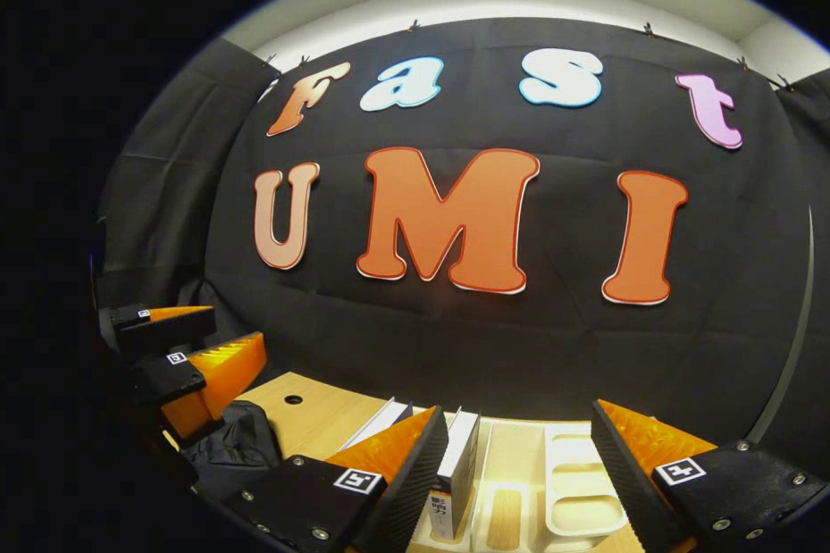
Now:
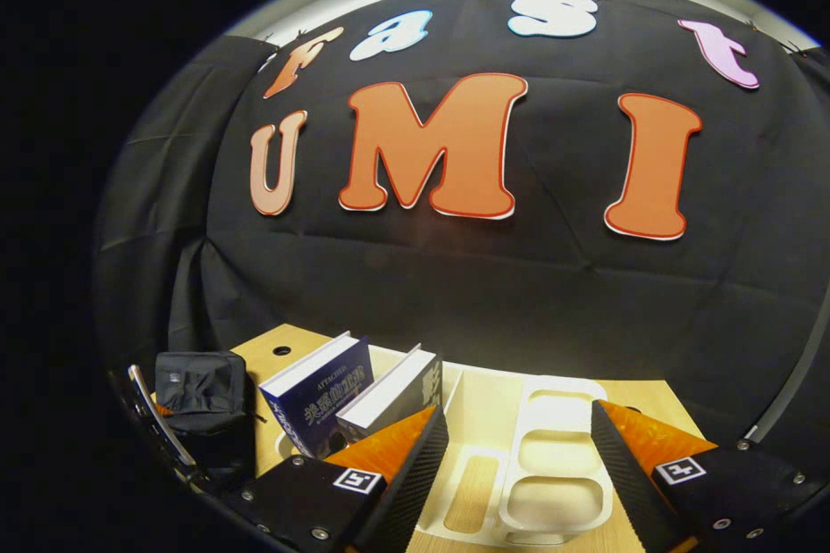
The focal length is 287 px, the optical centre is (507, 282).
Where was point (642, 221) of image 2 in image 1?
[634, 290]
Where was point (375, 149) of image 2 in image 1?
[395, 220]
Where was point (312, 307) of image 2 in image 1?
[324, 362]
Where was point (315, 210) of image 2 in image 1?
[329, 270]
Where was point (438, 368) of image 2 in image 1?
[478, 427]
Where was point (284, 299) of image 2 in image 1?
[288, 349]
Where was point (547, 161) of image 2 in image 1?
[554, 240]
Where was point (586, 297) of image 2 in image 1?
[585, 355]
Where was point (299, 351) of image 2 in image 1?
[312, 401]
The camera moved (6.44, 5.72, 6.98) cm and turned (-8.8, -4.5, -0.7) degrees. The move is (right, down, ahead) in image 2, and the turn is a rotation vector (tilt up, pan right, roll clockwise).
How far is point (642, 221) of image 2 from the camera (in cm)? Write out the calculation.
Match in image 1: (634, 290)
Lens distortion: too large to triangulate
Depth by eye ≈ 44.4 cm
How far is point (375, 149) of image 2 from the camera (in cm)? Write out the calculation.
Match in image 1: (395, 220)
Lens distortion: too large to triangulate
Depth by eye ≈ 44.1 cm
